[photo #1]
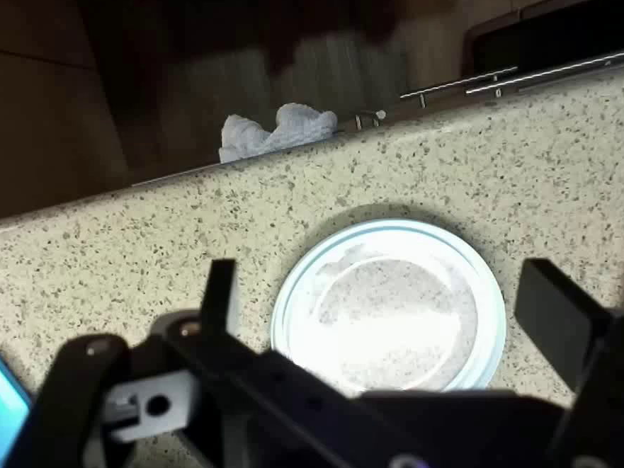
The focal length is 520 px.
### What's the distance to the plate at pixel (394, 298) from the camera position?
Around 42.9cm.

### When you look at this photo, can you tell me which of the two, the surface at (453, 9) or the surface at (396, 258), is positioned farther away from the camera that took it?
The surface at (453, 9).

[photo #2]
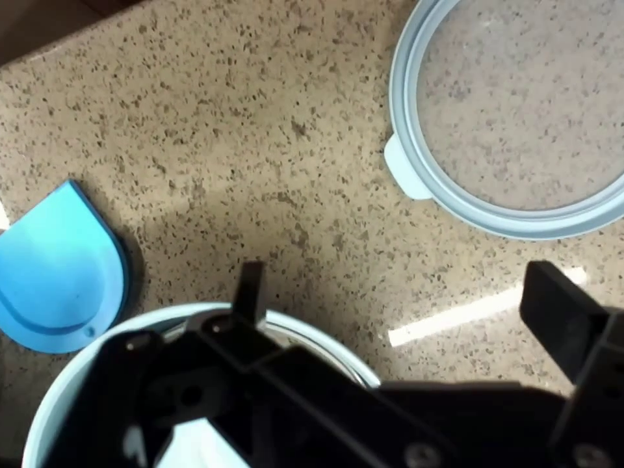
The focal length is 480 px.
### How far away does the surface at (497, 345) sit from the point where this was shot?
Around 32.6cm.

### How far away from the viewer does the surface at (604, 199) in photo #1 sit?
Around 42.5cm.

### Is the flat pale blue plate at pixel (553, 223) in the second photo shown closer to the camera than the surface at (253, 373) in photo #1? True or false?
False.

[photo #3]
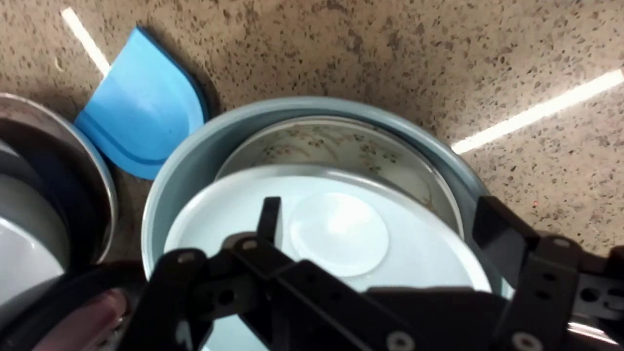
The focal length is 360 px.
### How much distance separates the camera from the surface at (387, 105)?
Around 26.4cm.

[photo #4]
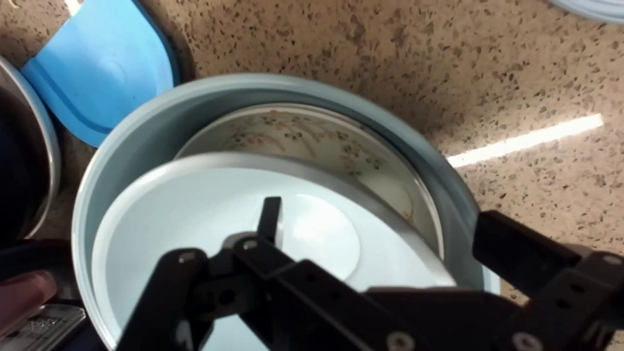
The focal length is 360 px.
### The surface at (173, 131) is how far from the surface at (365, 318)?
Around 16.9cm.

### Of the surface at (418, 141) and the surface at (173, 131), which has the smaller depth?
The surface at (418, 141).

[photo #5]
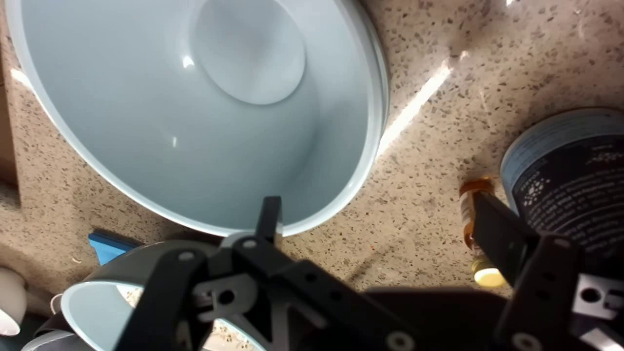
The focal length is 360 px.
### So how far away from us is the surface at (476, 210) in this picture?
Around 15.9cm.

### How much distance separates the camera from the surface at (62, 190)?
Around 38.6cm.

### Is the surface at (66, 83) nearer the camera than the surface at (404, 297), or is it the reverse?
The surface at (404, 297).

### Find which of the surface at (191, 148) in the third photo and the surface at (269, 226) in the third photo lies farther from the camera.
The surface at (191, 148) in the third photo.

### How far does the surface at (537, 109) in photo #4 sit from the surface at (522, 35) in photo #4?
Around 4.6cm.

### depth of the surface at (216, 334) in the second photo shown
Around 11.2cm.

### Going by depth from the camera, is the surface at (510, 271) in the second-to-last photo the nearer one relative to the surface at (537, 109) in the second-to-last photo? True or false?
True.

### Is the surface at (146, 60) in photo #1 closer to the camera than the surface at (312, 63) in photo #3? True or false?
False.

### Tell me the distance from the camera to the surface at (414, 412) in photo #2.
Around 8.2cm.

